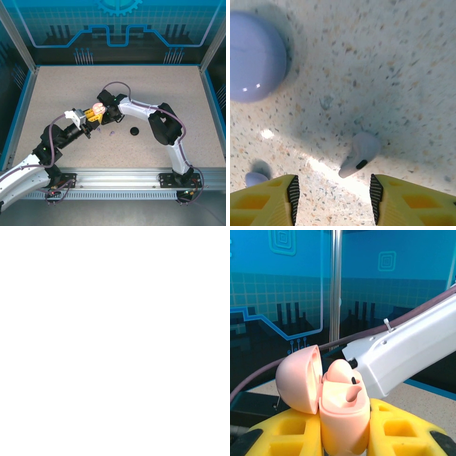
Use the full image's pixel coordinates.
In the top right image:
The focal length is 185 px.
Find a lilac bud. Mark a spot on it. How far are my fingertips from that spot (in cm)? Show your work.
Where the fingertips would meet: pixel (334, 183), depth ≈ 9.3 cm
Lilac bud: pixel (361, 153), depth ≈ 10.7 cm
Ahead = object depth − fingertip depth = 10.7 − 9.3 = 1.4 cm
Right of the fingertips ≈ 1.6 cm
Down from the fingertips ≈ -1.2 cm
Total distance = √(ahead² + right² + down²) = √(1.4² + 1.6² + (-1.2)²) = 2.4 cm
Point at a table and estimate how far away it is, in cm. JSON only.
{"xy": [416, 70], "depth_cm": 9.7}
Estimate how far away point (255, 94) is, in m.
0.101
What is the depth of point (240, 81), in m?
0.099
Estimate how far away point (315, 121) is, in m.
0.114
